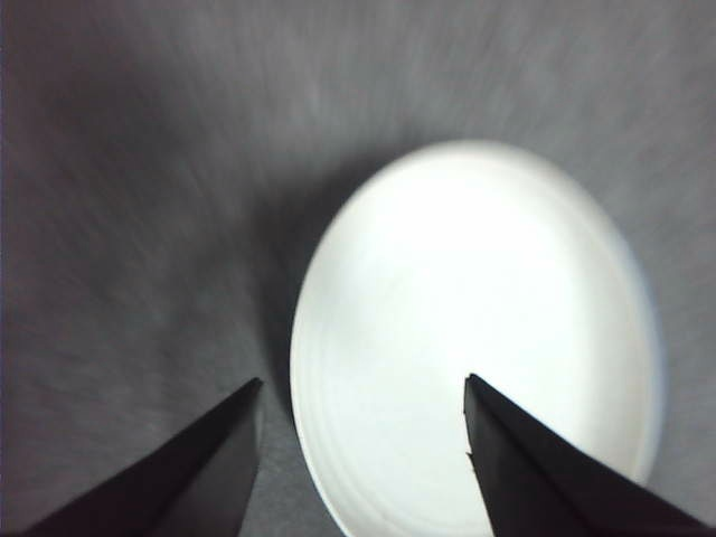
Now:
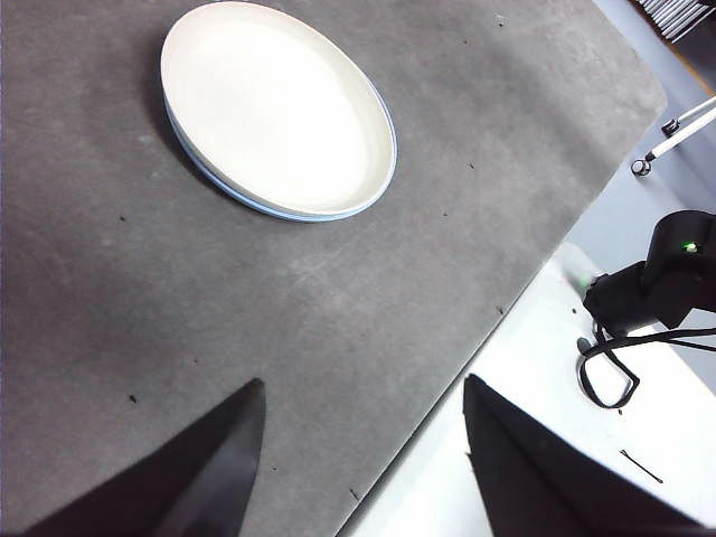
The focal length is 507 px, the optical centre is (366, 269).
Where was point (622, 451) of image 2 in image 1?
out of view
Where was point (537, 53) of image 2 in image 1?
out of view
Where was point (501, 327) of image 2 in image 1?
out of view
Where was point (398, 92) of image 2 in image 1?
[669, 257]
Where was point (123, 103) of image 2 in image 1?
[227, 333]
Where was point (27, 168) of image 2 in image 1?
[53, 488]
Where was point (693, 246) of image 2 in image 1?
out of view
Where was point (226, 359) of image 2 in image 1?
out of view
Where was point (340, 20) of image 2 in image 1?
[595, 121]
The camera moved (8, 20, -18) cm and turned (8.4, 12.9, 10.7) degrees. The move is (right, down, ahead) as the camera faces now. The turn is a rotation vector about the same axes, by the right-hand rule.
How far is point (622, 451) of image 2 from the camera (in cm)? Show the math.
Same point in image 1: out of view, so can't triangulate
Estimated depth: about 48.4 cm
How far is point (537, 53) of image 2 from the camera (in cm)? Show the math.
Same point in image 1: out of view, so can't triangulate
Estimated depth: about 69.8 cm
